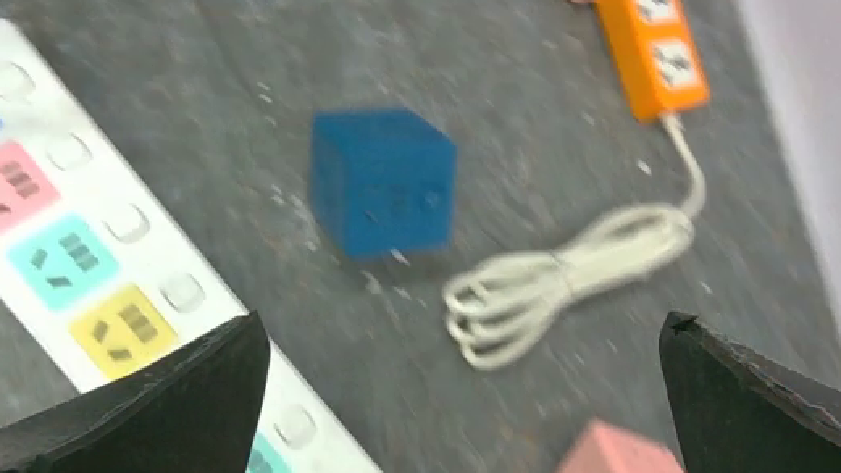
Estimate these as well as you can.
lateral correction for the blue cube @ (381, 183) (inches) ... left by 1.7
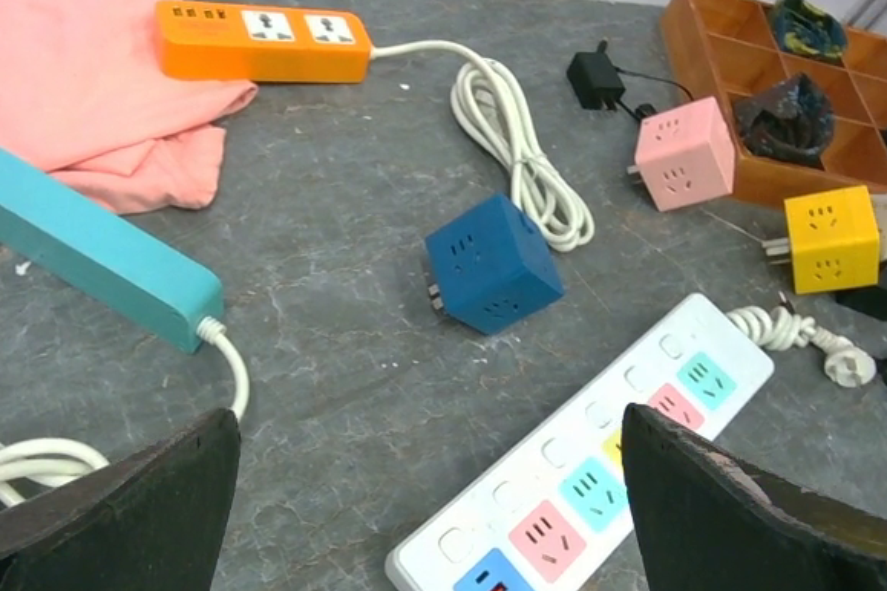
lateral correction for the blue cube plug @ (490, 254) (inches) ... right by 1.4
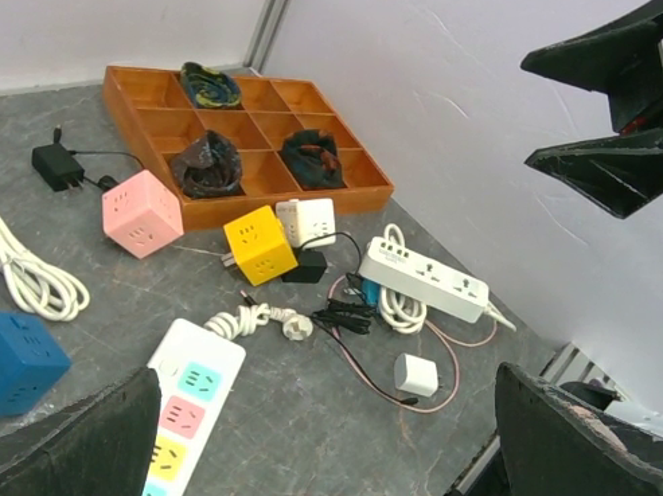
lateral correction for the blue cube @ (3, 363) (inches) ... left by 9.5
